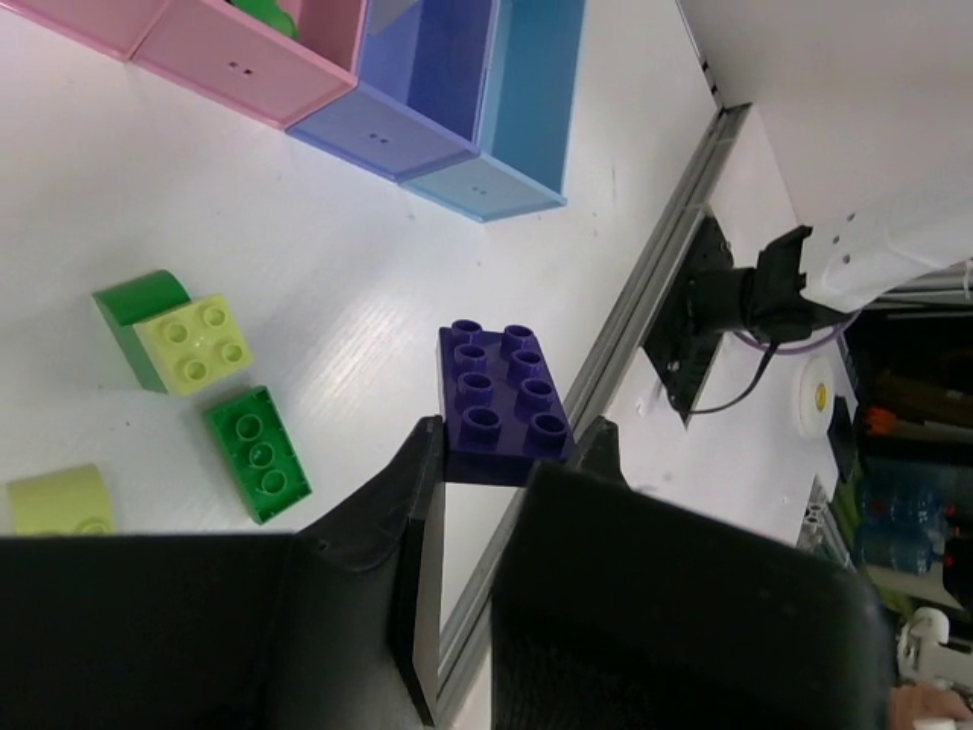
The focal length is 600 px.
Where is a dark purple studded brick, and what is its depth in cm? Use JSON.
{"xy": [502, 399], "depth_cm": 15.6}
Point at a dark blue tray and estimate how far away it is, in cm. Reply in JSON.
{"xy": [426, 76], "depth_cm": 35.7}
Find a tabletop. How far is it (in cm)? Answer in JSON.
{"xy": [304, 228], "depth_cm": 32.6}
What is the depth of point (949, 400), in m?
3.500
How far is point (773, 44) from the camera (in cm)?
65.1
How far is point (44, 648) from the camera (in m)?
0.035
